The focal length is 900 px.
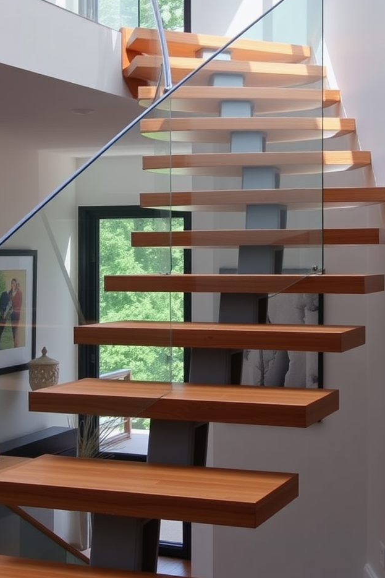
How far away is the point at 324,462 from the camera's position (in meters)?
5.22

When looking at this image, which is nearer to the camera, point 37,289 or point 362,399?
point 37,289

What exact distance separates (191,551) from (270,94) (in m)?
3.34

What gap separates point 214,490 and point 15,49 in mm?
2569

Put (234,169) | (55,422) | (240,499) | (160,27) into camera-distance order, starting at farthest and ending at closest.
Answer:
(160,27) → (234,169) → (55,422) → (240,499)

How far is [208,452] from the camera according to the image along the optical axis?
552cm

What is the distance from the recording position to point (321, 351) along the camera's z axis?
11.2ft

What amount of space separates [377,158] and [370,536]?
198 cm

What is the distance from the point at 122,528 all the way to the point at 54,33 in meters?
2.83

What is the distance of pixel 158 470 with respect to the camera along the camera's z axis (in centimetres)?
306

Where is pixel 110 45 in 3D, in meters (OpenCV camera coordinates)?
(-0.48, -1.43, 5.26)

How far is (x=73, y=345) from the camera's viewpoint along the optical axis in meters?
3.14

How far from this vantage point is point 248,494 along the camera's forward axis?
2.71 m

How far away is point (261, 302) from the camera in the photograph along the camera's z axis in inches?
155

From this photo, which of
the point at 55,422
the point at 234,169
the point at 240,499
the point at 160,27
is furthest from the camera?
the point at 160,27

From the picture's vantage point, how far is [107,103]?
17.9ft

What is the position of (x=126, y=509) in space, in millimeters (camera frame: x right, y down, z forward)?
(-202, 673, 2771)

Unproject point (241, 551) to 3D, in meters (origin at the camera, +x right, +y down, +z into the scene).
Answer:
(0.29, 1.55, 5.39)

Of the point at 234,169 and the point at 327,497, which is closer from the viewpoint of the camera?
the point at 234,169

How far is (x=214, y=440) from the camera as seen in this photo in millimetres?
5417

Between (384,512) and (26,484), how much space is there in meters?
2.11

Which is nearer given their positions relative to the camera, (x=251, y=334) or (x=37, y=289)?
(x=37, y=289)

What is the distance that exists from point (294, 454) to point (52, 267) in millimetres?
2788
